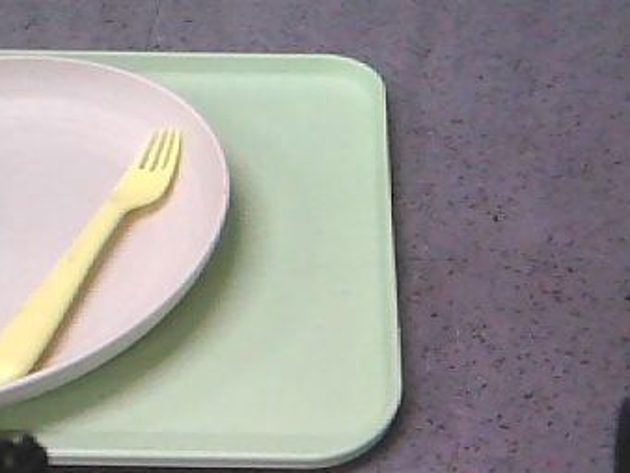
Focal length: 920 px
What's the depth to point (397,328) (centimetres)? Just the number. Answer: 35.9
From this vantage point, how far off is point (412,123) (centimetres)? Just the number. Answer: 48.0
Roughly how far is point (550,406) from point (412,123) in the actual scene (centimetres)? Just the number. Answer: 18.7
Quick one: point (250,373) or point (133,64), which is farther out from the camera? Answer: point (133,64)
